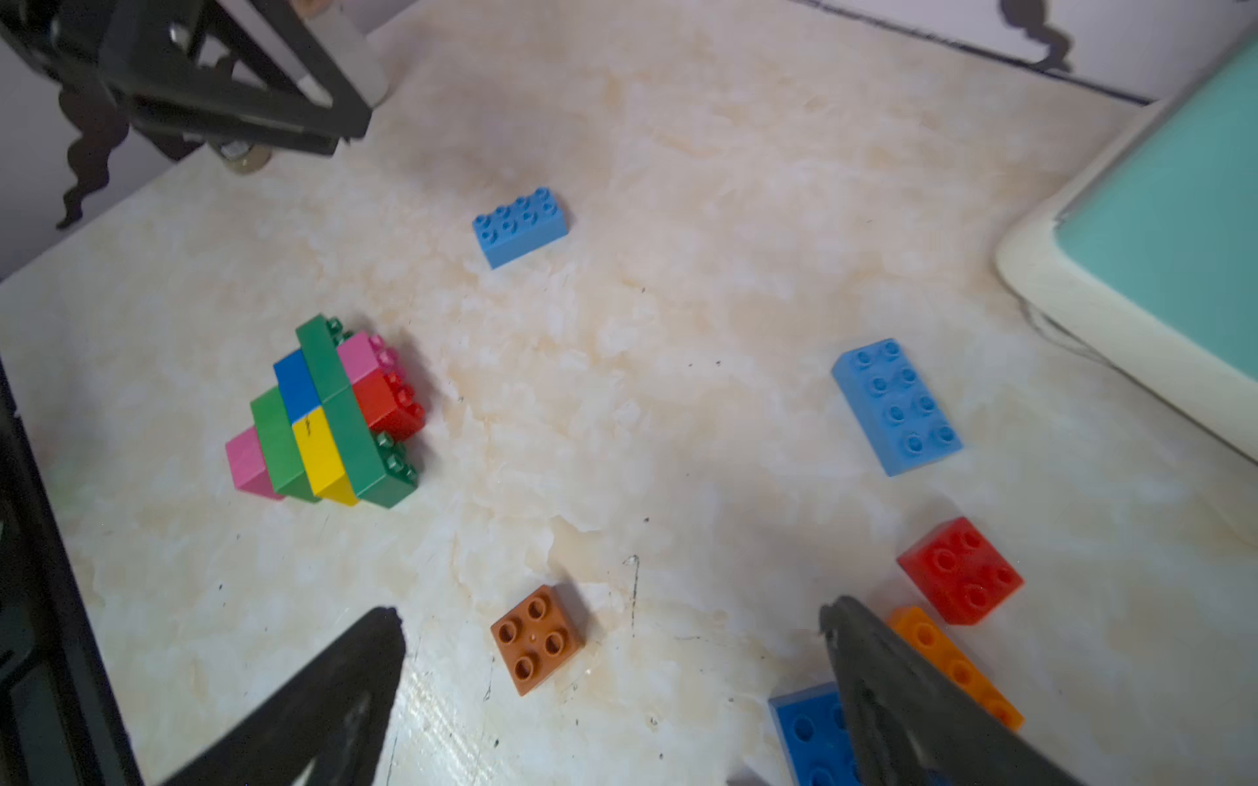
**Question:** I need the width of the red brick at (961, 568). Measure in cm. Round it. Answer in a sentence.
**Answer:** Edge to edge, the red brick at (961, 568) spans 4 centimeters.

**Question:** What's the distance from my viewpoint to the dark blue brick at (810, 735) in cm? Round it. Answer in a sentence.
**Answer:** The camera is separated from the dark blue brick at (810, 735) by 18 centimeters.

**Question:** Could you check which is nearer to the camera, the red brick at (961, 568) or the light blue brick at (895, 404)? Answer in a sentence.
**Answer:** Between the red brick at (961, 568) and the light blue brick at (895, 404), the one more in the foreground is the red brick.

